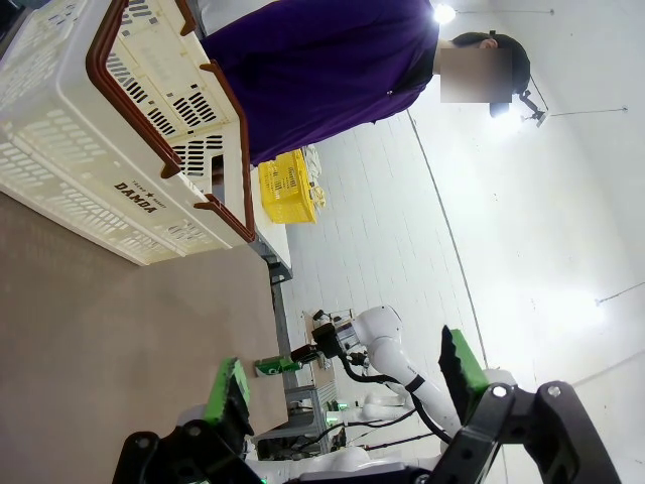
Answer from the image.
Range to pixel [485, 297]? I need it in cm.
391 centimetres
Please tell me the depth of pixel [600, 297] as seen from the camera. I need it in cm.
349 centimetres
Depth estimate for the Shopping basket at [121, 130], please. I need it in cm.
27 centimetres
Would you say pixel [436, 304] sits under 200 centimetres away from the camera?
no
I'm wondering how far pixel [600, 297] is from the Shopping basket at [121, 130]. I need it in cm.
480 centimetres
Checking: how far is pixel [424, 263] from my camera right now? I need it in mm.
4187 millimetres
